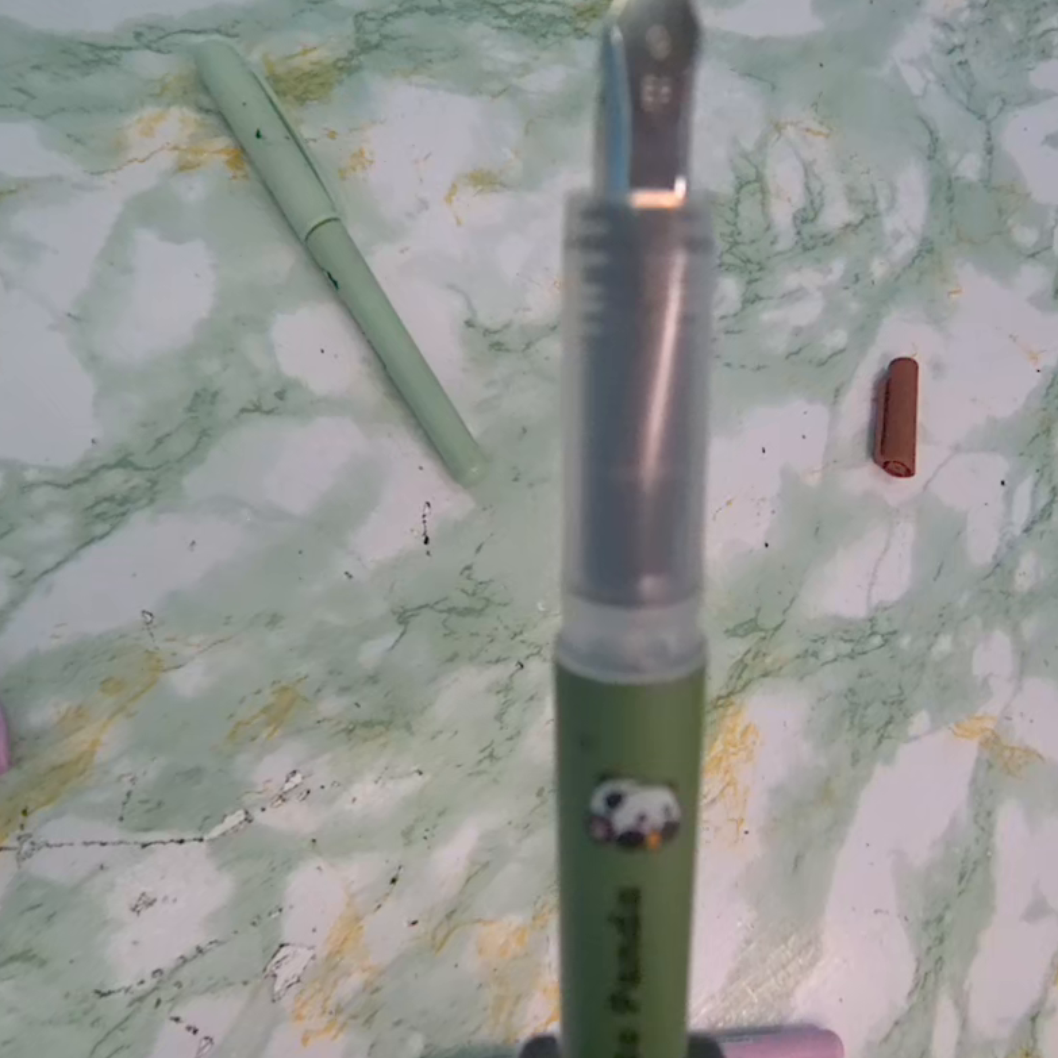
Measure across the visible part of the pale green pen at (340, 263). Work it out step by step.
Real size ≈ 13.9 cm
Opposite edges: (208, 39), (471, 484)
Apparent size = √((471 − 208)² + (484 − 39)²) = 517 px
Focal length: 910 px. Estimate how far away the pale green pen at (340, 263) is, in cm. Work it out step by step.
Depth = focal length × real size ÷ apparent size = 910 × 13.9 ÷ 517 = 24.5 cm
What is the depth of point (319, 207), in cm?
25.7
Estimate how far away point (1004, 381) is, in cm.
36.1
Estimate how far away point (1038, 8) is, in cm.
42.7
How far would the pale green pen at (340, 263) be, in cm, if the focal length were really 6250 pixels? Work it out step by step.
Depth = focal length × real size ÷ apparent size = 6250 × 13.9 ÷ 517 = 168.0 cm
